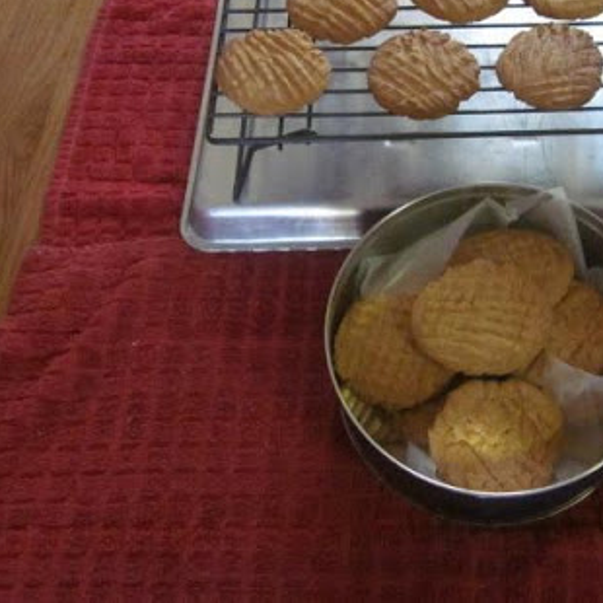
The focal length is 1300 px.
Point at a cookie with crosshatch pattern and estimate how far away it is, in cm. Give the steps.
Position in the image: (481, 318)
Edge pixels: (413, 319), (551, 318)
Apparent span = sqrt((551 - 413)^2 + (319 - 318)^2) = 138 px
True span: about 8.1 cm
Distance from the camera = focal length * true span / apparent span = 1300 * 8.1 / 138 = 76.3 cm
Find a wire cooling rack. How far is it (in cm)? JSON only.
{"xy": [481, 39], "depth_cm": 94.5}
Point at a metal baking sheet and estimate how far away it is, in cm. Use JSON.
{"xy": [458, 141], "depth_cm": 90.8}
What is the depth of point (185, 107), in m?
0.949
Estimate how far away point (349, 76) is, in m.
0.928
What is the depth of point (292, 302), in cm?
86.1
